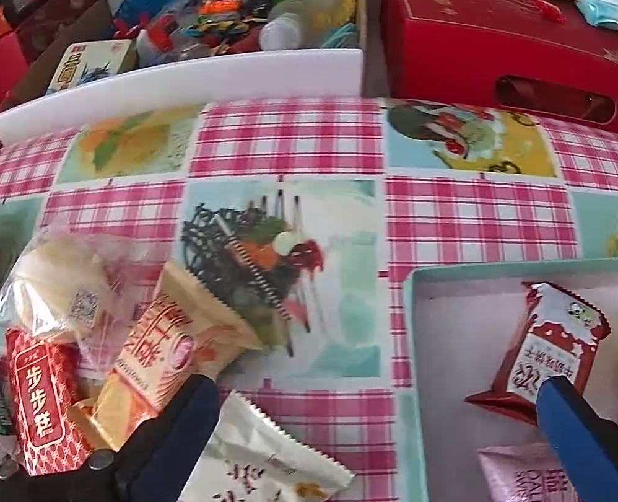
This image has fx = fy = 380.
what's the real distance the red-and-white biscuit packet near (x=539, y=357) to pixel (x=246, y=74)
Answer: approx. 279 millimetres
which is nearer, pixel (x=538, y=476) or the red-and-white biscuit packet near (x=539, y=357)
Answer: pixel (x=538, y=476)
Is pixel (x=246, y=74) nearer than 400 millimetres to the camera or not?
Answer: yes
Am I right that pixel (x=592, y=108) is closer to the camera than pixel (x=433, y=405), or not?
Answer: no
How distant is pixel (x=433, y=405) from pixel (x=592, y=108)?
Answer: approx. 361 millimetres
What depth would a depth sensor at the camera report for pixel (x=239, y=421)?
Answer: approx. 161 millimetres
